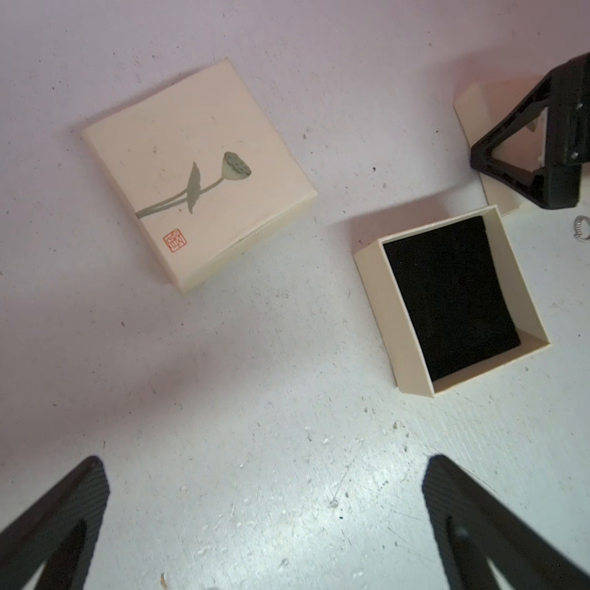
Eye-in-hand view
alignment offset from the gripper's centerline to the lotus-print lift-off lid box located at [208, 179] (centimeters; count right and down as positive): [-2.8, -6.0]
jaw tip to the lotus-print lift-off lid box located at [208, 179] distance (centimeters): 12.8
